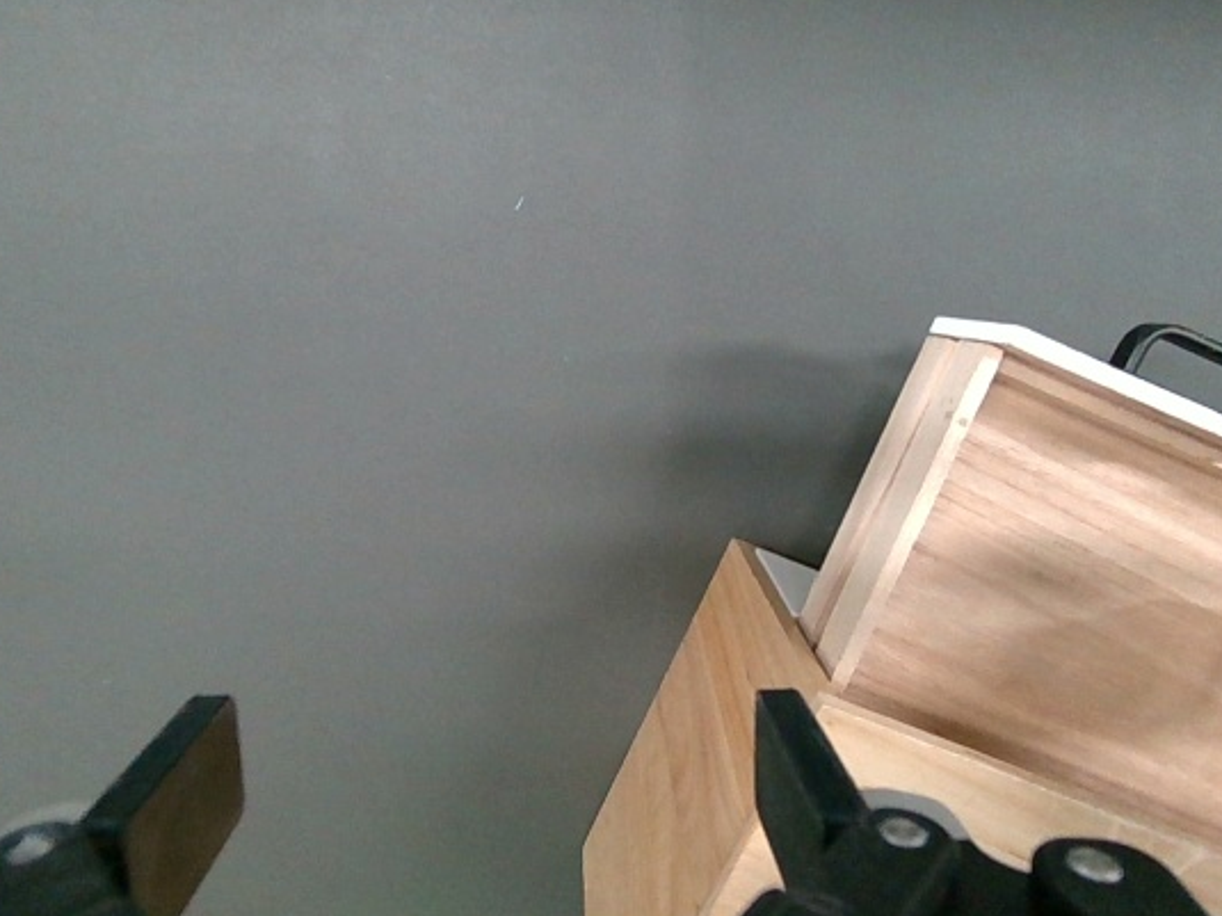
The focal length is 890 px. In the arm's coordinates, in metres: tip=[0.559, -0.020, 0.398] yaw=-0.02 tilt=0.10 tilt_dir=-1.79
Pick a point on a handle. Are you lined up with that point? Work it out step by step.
Handle: at (1136, 343)
Spot straight below the gripper: (554, 395)
Gap right in the image ≈ 0.276 m
Gap up in the image ≈ 0.045 m
Image right, in the arm's axes = (cos(yaw), sin(yaw)) = (cos(-0.02), sin(-0.02)) = (1.000, -0.020)
Image up, in the arm's axes = (-sin(yaw), cos(yaw)) = (0.020, 1.000)
Move = gap right · image right + gap up · image up = 0.276 · (1.000, -0.020) + 0.045 · (0.020, 1.000) = (0.277, 0.039) m
New position = tip + move = (0.559, -0.020) + (0.277, 0.039) = (0.836, 0.019) m
Distance to move = √(0.277² + 0.039²) = 0.280 m
Lined up (within 0.02 m)? 0.280 ≥ 0.02, so no
